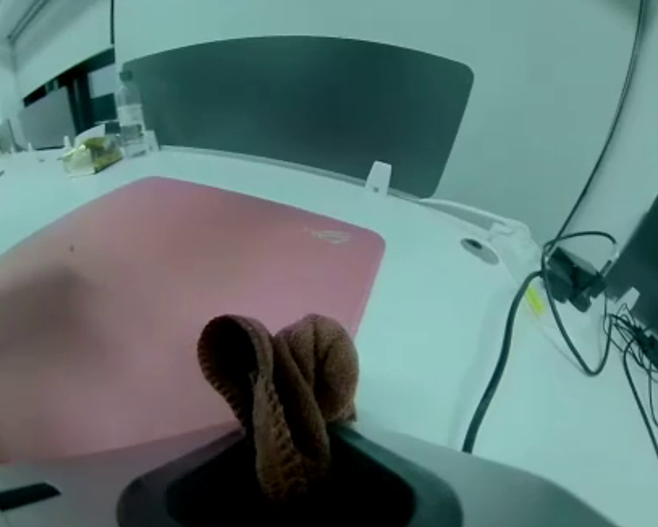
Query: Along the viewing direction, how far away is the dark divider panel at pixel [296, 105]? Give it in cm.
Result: around 42.6 centimetres
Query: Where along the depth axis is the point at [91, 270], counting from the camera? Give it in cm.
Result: around 18.1 centimetres
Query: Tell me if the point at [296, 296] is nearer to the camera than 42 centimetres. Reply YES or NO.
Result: YES
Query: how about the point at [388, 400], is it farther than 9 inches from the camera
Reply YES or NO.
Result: NO
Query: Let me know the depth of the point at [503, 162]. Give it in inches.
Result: around 14.6 inches
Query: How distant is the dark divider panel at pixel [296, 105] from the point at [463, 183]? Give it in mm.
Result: around 330 millimetres
